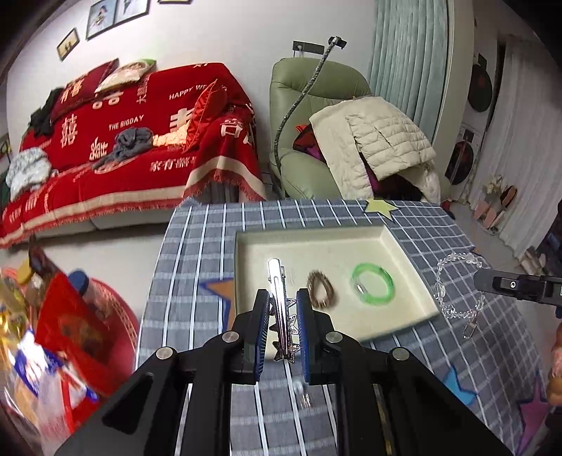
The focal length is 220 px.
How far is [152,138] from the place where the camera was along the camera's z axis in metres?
1.06

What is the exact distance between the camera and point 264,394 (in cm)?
19.8

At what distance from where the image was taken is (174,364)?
63 mm

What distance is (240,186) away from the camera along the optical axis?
3.095ft

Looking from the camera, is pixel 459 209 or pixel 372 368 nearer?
pixel 372 368

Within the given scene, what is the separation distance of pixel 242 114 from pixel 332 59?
96.1 centimetres

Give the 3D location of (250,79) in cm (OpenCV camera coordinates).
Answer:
(-24.2, -119.2, 126.7)

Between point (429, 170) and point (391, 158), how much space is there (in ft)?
1.08

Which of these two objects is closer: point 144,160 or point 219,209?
point 219,209

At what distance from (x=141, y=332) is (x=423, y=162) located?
1068 mm

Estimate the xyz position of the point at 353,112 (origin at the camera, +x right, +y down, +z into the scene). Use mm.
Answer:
(277, -508, 724)

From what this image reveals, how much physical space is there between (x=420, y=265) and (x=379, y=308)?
5.98 inches

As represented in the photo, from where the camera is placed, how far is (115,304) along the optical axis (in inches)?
17.45

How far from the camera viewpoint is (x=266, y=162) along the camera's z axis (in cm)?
163.6

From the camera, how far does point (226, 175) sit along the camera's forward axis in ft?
2.81

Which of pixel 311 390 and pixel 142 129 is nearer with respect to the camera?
pixel 311 390

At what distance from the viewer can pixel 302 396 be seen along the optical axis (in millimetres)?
198

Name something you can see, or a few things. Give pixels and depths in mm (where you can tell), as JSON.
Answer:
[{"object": "grey checked tablecloth", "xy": [196, 245], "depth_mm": 363}, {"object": "grey-green outer wall", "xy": [414, 269], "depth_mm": 316}, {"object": "green armchair", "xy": [309, 104], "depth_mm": 1060}, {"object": "translucent green bangle", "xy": [372, 284]}, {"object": "brown beaded bracelet", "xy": [321, 289]}, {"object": "red-covered sofa", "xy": [140, 140], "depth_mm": 978}]
